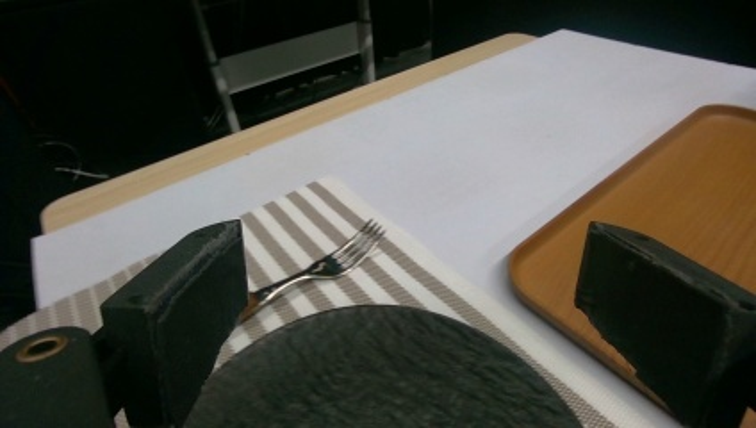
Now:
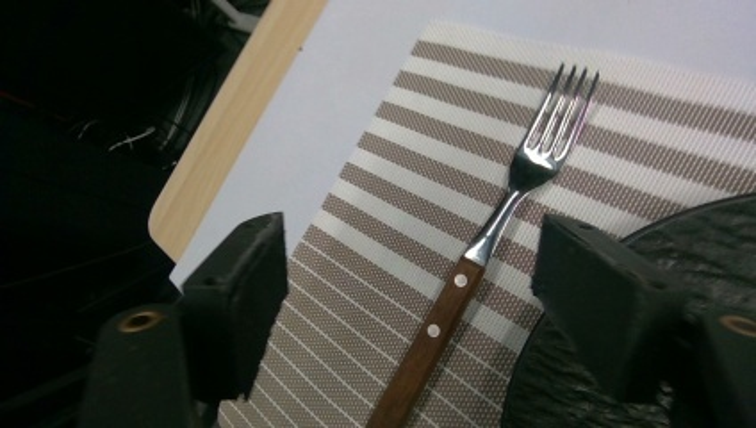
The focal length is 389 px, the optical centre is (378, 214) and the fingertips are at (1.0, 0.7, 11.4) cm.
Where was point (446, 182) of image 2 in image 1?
[274, 256]
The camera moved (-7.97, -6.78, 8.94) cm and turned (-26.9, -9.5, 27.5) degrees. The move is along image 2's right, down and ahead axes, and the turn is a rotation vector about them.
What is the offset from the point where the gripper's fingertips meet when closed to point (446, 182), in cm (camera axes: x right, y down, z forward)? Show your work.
Same point in image 1: (274, 256)
Lens distortion: small
Without the rotation = (274, 256) rotated by (26.9, 9.5, -27.5) degrees = (324, 105)
Shift in x = 324 - 446 = -122 px
Pixels from centre = 324 - 378 = -54 px
Depth = (focal length * move right - pixels from centre * move ahead) / shift = (389 * (-7.97) - (-54) * 8.94) / (-122) = (-3100.33 - (-482.76)) / (-122) = -2617.57 / (-122) = 21.5 cm
Right of the camera = (x - centre x) * depth / focal length = (446 - 378) * 21.5 / 389 = 3.8 cm
Down from the camera = (y - centre y) * depth / focal length = (182 - 214) * 21.5 / 389 = -1.8 cm
Offset = (right, down, depth) - fingertips = (3.8, -1.8, 21.5) - (1.0, 0.7, 11.4) = (2.8, -2.5, 10.1) cm
Between the fingers? no
